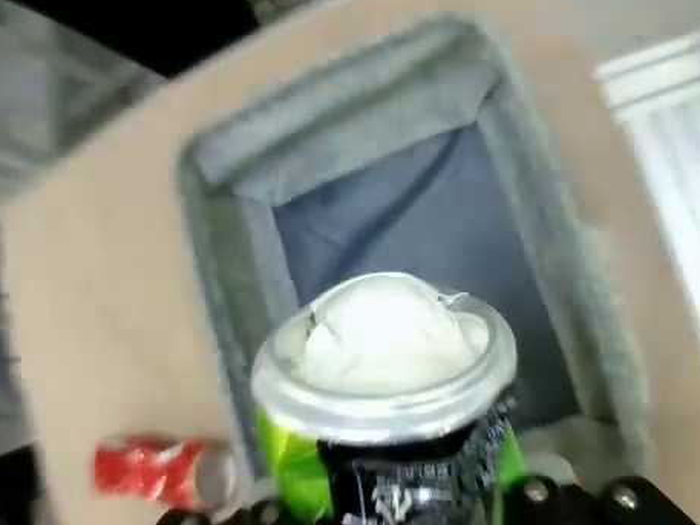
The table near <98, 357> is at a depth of 46.7 cm.
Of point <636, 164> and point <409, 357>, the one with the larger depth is point <636, 164>.
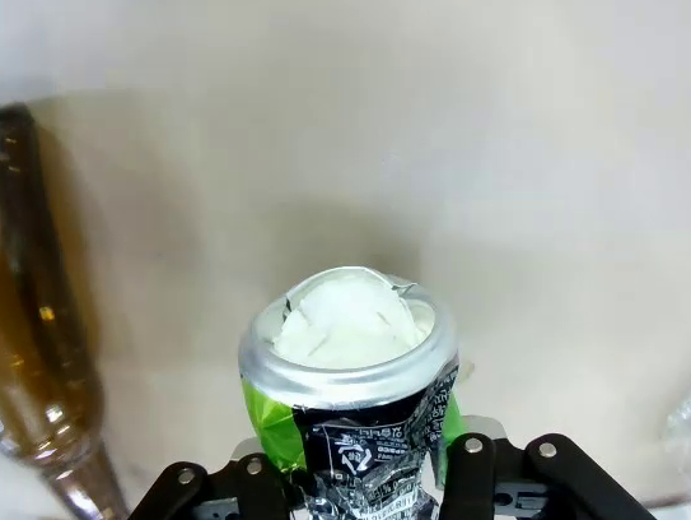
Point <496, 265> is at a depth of 16.8 cm.
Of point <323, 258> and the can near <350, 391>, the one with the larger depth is point <323, 258>.
